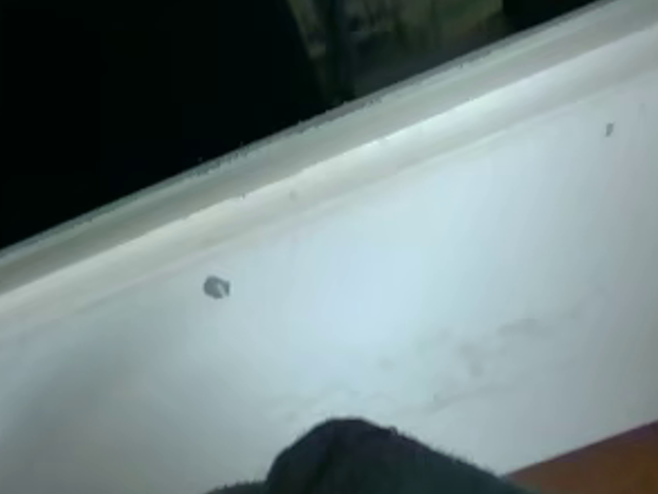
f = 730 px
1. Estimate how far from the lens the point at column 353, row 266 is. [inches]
20.0 inches.
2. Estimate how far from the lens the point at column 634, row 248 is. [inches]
21.8 inches.
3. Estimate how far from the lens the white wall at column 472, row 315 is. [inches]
22.1 inches.
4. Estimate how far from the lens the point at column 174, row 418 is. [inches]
22.0 inches.
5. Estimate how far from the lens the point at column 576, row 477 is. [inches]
26.4 inches.
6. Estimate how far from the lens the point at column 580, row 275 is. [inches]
22.1 inches.
